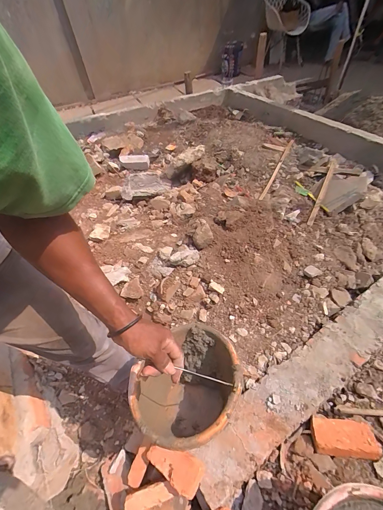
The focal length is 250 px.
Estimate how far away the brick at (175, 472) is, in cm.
67.9
